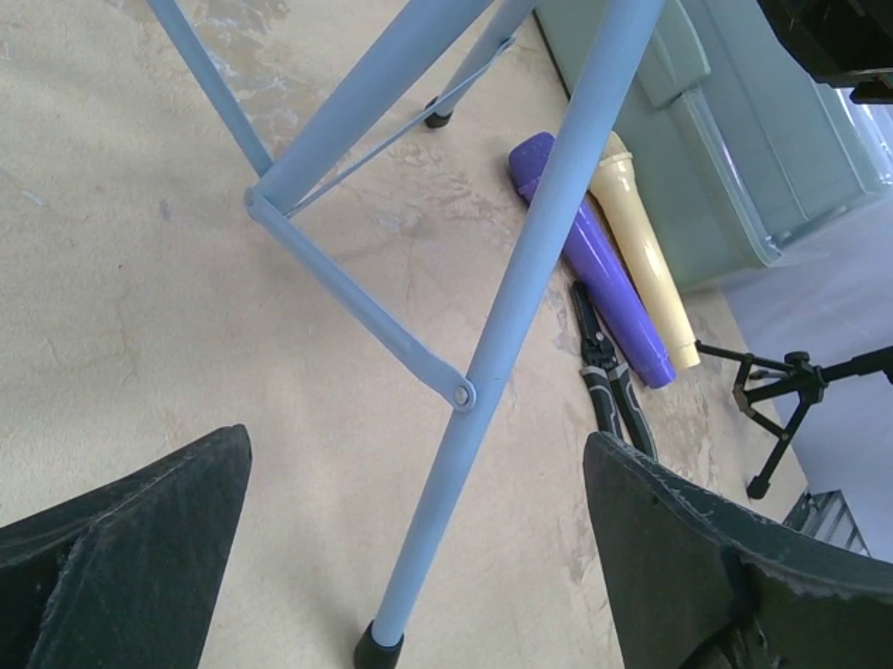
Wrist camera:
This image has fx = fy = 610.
Query: Suppose the purple microphone near (x=589, y=254) is moved to where the leg near (x=448, y=469) now sits. Which way does it go in the image, right or left?
Result: left
Query: To grab the leg near (x=448, y=469) from the side while staying clear of the purple microphone near (x=589, y=254), approach from its left or right side, camera's view?
Result: left
Query: If they were matching objects, which would take up more pixels in this wrist-camera shot, the purple microphone near (x=589, y=254) or the leg near (x=448, y=469)?
Result: the leg
Query: Trimming the picture strip by strip from its bottom, does the leg near (x=448, y=469) survive longer than the purple microphone near (x=589, y=254)?
Result: no
